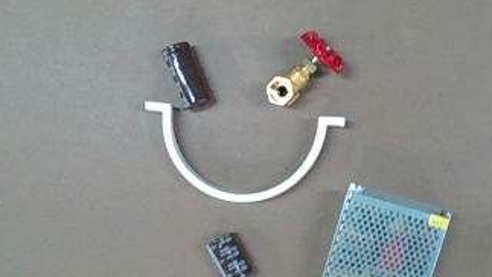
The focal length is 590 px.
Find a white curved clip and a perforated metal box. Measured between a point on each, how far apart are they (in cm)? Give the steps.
White curved clip: pixel (325, 122), depth ≈ 57.7 cm
Perforated metal box: pixel (390, 236), depth ≈ 57.2 cm
Gap across the image ≈ 12.8 cm
Depth gap = 57.7 − 57.2 = 0.5 cm
Straight-line distance = √(gap across the image² + depth gap²) = √(12.8² + 0.5²) = 12.8 cm
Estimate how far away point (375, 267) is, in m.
0.58
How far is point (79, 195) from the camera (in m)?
0.62
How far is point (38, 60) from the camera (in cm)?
60.8
